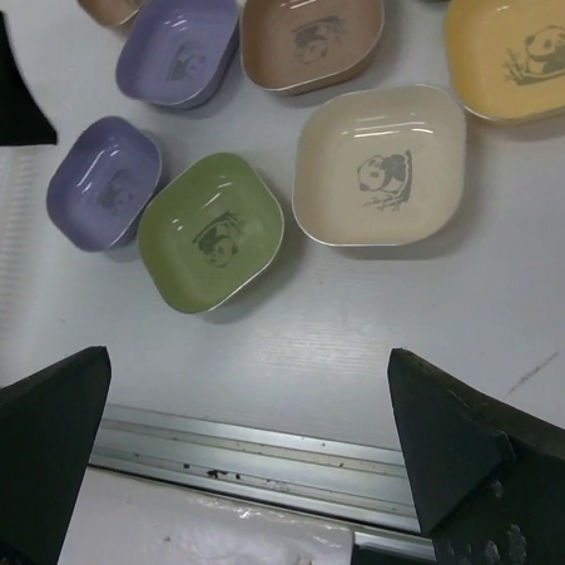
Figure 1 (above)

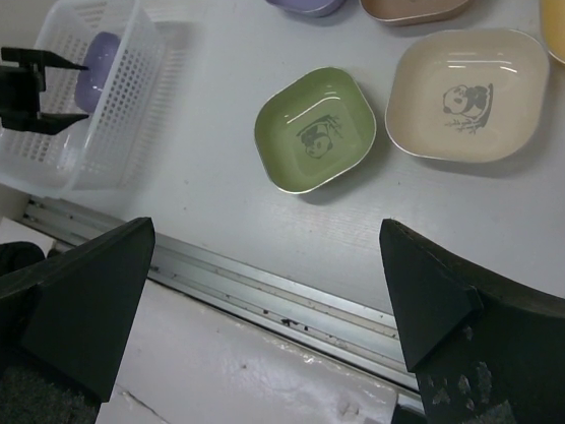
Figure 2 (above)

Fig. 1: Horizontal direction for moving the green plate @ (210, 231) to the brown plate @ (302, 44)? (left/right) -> right
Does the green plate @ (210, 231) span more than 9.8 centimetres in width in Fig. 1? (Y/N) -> Y
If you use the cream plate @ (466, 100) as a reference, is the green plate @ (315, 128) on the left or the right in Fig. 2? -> left
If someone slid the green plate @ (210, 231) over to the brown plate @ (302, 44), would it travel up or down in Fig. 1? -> up
